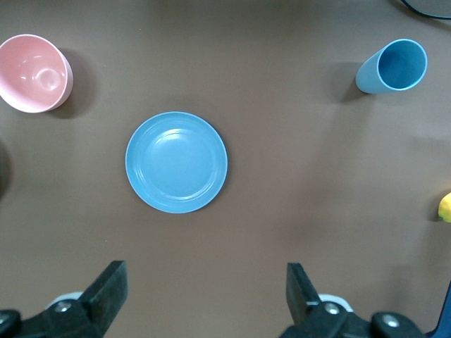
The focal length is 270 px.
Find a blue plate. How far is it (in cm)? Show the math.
Location: (177, 162)
Endpoints: (140, 126), (212, 198)
Apparent size = sqrt((212 - 140)^2 + (198 - 126)^2) = 102 px
Real size: about 20.1 cm
Depth = focal length * real size / apparent size = 270 * 20.1 / 102 = 53.2 cm
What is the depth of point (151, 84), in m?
0.535
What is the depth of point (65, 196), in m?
0.566
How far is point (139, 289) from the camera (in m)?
0.590
